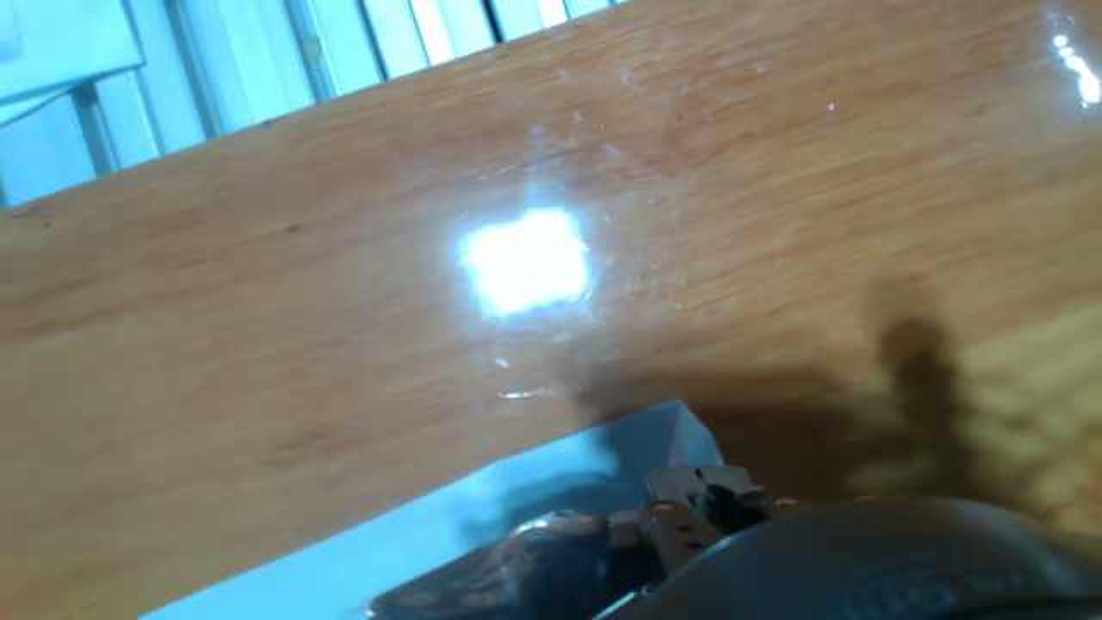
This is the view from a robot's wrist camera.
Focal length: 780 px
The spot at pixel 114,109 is 0 millimetres above the table.
